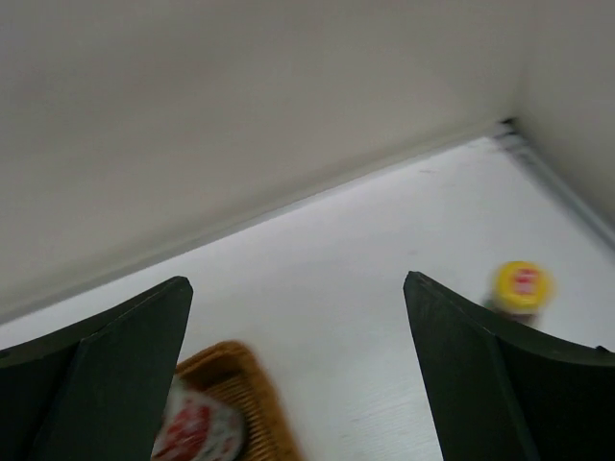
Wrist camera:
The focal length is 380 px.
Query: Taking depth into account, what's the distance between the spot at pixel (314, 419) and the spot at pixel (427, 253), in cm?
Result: 23.6 centimetres
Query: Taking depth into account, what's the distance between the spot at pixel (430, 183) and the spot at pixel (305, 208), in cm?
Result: 18.3 centimetres
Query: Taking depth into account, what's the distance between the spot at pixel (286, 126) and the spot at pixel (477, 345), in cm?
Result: 44.1 centimetres
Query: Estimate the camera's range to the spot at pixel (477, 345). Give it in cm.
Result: 8.5 centimetres
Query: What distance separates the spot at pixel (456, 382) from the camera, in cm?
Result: 9.7 centimetres
